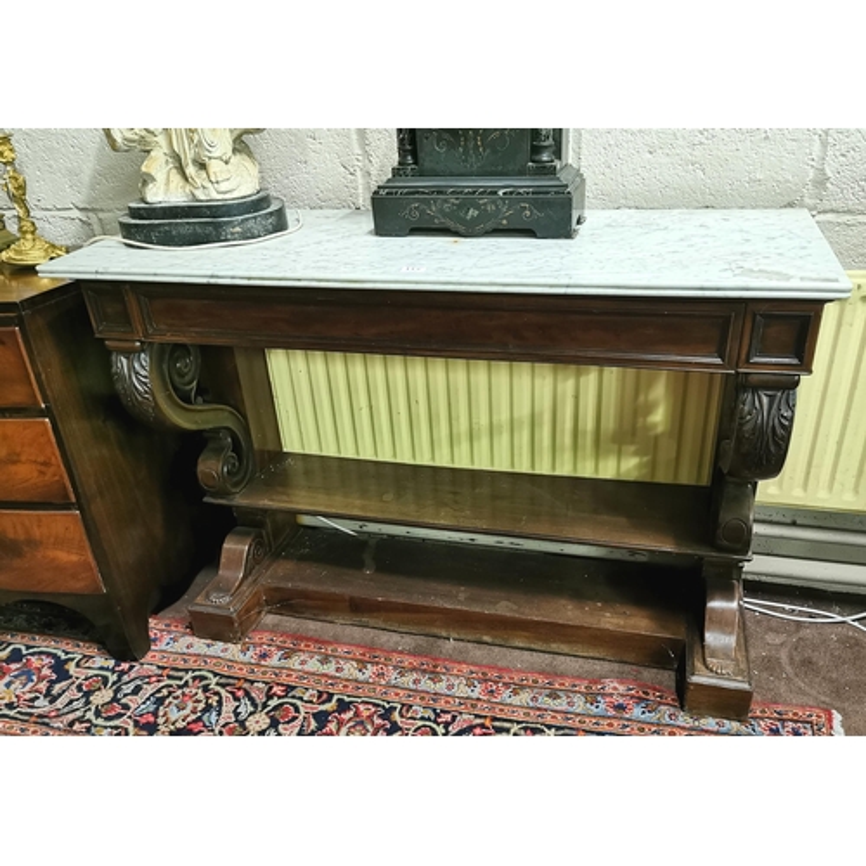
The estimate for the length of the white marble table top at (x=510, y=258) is 1.32 metres.
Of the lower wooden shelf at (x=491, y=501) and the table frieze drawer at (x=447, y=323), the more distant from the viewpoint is the lower wooden shelf.
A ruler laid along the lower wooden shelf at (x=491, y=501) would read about 0.99 metres.
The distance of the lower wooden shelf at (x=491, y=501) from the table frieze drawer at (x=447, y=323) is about 0.52 metres.
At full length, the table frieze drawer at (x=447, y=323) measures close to 0.99 metres.
